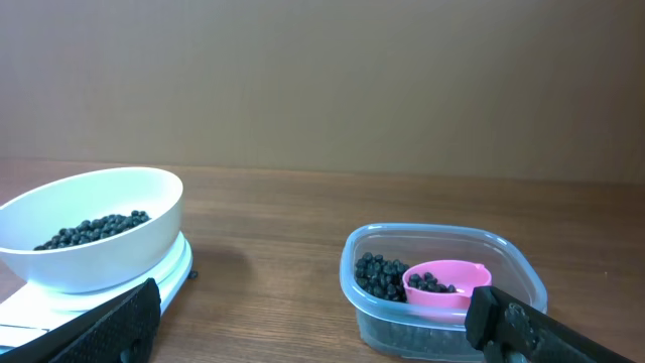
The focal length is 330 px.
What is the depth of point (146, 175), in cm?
39.0
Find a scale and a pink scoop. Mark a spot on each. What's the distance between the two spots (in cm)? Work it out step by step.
Scale: pixel (38, 309), depth ~ 29.9 cm
Pink scoop: pixel (462, 273), depth ~ 31.3 cm
Difference in the image plane ~ 39.8 cm
Depth difference = 31.3 - 29.9 = 1.4 cm
Distance = sqrt(difference in the image plane**2 + depth difference**2) = sqrt(39.8**2 + 1.4**2) = 39.8 cm
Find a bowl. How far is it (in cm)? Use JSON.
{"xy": [86, 267], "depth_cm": 26.7}
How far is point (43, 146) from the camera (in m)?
0.694
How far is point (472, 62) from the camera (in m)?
0.528
